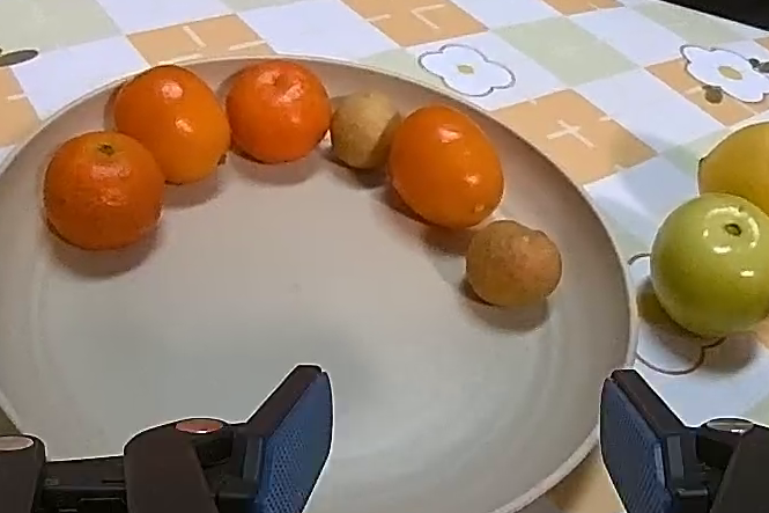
1. If I drag the small brownish fruit near 514,265 straight away from the pale green apple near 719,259, which way does it move in the image, right or left?
Left
2. If the arm must approach the pale green apple from the side without crossing over the small brownish fruit near 514,265 in the image, should it come from the left or right?
Right
3. In pixel coordinates where y counts downward from the top row, which of the small brownish fruit near 514,265 or the orange near 443,160 has the larger y value?
The small brownish fruit
